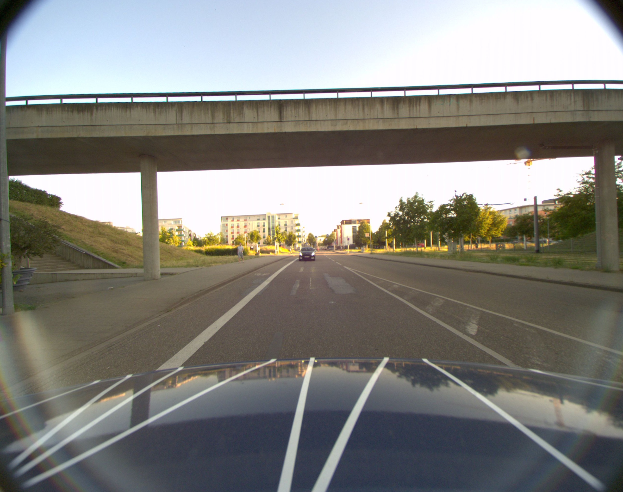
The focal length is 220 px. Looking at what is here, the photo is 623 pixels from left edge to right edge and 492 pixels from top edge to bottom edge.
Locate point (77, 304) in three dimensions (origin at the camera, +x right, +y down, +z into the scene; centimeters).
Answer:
(-669, 160, 623)

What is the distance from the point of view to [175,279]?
34.0 feet

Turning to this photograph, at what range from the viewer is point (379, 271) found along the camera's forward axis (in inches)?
522

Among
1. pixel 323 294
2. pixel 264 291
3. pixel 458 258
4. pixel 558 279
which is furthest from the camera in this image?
pixel 458 258

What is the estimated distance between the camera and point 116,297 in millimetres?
6963

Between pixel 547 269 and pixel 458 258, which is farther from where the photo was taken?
pixel 458 258

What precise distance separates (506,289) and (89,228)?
29586 mm

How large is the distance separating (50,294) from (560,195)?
40.5m

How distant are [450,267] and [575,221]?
21.6 m

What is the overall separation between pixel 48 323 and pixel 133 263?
14.3m

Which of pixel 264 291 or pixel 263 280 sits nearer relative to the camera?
pixel 264 291

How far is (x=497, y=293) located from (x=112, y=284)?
15232 millimetres

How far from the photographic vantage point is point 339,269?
14416 mm

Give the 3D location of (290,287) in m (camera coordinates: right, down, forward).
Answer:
(-0.89, 1.57, 8.71)

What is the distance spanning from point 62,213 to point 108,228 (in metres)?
3.33

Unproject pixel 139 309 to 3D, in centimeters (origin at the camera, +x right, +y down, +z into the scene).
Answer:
(-454, 159, 575)

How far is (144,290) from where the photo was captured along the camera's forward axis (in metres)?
8.15

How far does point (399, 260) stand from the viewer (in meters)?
20.7

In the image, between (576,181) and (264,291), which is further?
(576,181)

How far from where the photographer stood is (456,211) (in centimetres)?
1981

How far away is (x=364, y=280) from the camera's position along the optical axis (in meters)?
9.96

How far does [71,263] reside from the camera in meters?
14.3

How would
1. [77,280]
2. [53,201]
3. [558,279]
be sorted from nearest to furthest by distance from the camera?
[558,279], [77,280], [53,201]
